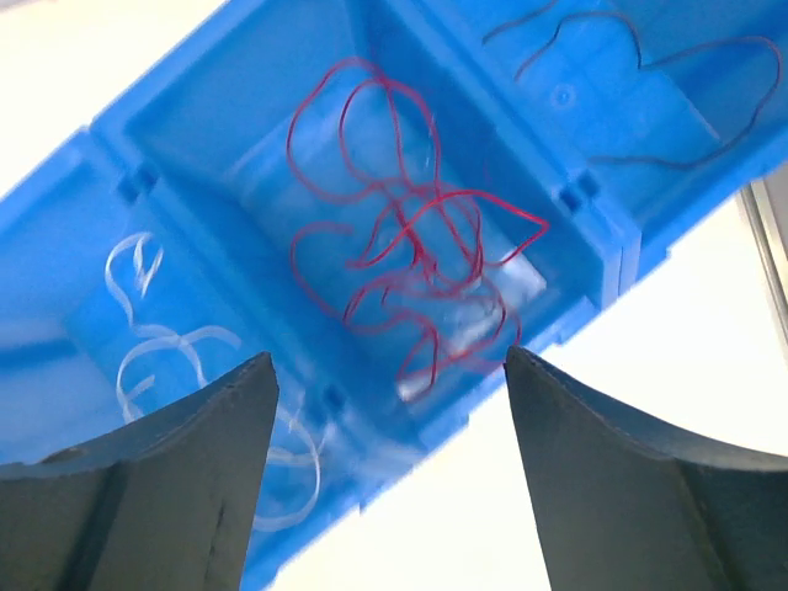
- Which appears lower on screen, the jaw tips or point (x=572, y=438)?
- point (x=572, y=438)
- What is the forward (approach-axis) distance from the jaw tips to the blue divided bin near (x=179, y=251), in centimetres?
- 7.7 centimetres
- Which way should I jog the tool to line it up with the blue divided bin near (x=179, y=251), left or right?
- left
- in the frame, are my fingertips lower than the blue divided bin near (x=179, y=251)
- yes
